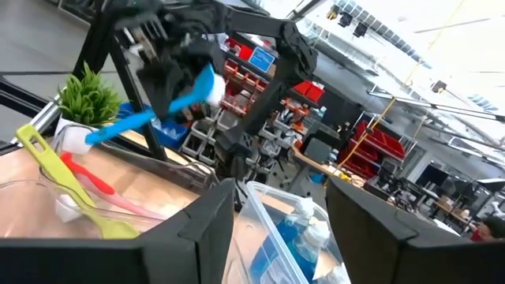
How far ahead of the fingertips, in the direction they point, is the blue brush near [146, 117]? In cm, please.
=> 22 cm
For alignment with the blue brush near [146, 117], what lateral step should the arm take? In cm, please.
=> Left: 15 cm
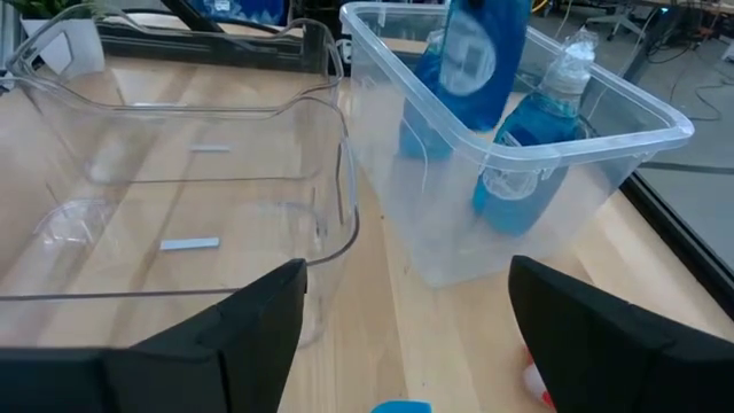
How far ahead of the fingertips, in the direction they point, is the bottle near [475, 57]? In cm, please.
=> 23 cm
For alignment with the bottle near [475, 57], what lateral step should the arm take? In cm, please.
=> Right: 8 cm
